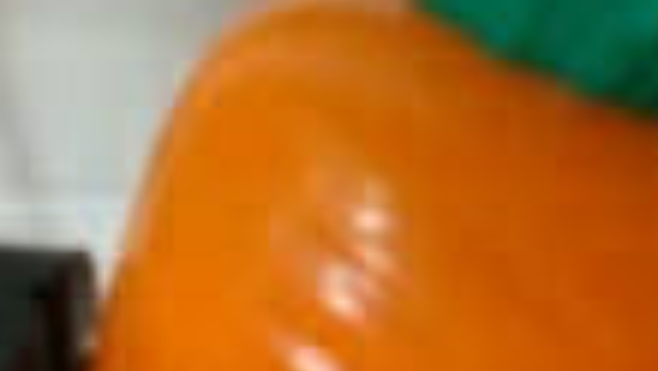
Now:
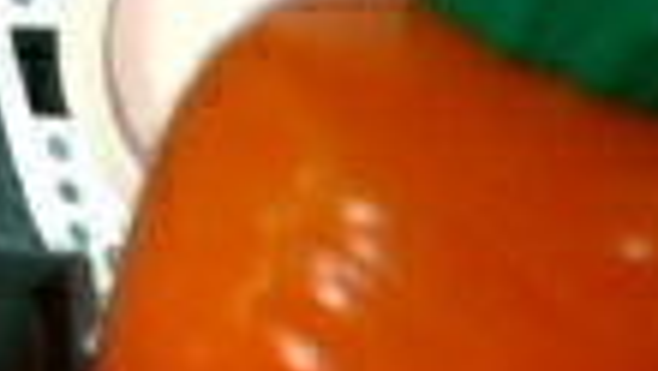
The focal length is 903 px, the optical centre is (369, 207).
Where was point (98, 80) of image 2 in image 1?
out of view
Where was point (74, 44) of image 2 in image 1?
out of view
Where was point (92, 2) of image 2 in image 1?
out of view
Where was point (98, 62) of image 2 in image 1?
out of view
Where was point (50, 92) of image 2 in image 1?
out of view
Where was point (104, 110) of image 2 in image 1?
out of view
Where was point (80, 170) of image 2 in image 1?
out of view
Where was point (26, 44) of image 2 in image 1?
out of view
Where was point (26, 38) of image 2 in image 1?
out of view
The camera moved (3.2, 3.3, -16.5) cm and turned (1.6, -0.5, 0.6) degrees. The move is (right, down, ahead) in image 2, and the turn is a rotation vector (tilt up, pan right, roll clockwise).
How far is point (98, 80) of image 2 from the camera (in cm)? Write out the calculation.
Match in image 1: out of view, so can't triangulate
Depth: about 23.9 cm
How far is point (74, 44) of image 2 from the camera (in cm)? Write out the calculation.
Match in image 1: out of view, so can't triangulate
Depth: about 23.5 cm
